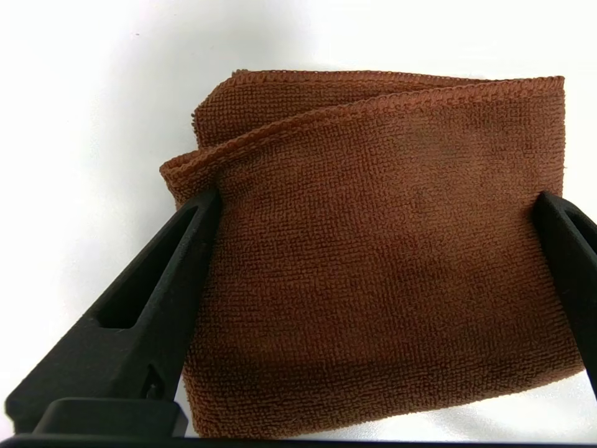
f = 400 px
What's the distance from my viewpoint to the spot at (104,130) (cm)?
15.0cm

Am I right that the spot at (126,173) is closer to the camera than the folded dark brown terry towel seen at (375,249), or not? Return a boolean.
false

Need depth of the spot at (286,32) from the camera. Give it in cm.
14.8cm

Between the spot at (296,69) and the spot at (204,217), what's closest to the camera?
the spot at (204,217)

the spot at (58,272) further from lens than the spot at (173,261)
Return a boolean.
true

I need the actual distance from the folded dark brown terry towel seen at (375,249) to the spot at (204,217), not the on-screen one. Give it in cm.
4.4cm

